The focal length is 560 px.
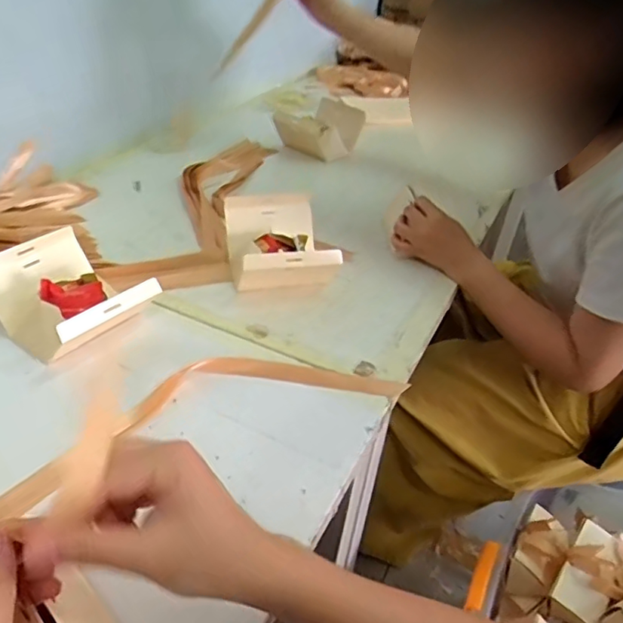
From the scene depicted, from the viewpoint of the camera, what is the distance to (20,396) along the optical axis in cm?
56.8

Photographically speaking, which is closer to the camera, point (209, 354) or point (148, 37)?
point (209, 354)

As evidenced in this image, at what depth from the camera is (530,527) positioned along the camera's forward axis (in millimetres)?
849

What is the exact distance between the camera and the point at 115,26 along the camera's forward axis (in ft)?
3.23

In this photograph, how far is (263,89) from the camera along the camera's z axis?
1.46 meters

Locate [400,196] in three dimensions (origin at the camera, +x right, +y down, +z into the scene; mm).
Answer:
(138, -180, 875)

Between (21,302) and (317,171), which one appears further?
(317,171)

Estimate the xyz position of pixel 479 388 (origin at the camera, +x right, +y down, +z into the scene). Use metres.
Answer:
(0.271, 0.125, 0.905)

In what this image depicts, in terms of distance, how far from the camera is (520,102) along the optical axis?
944 millimetres

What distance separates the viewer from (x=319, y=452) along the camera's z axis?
1.804 ft

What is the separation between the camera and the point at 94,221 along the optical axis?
0.85m

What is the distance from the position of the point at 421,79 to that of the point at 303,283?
75.5 cm

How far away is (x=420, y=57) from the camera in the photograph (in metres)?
1.22

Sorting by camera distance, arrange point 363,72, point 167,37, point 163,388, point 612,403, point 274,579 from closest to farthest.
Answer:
1. point 274,579
2. point 163,388
3. point 612,403
4. point 167,37
5. point 363,72

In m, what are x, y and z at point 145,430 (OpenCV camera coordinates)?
(-0.163, 0.117, 0.552)

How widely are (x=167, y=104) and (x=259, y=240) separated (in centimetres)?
47.7

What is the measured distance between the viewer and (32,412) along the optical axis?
0.56 meters

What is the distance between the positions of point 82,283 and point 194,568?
440 millimetres

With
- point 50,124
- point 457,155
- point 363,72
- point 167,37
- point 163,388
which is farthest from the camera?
point 363,72

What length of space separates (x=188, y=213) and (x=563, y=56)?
0.57 metres

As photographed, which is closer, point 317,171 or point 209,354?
point 209,354

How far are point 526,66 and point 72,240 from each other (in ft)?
2.33

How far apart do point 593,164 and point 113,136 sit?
795 millimetres
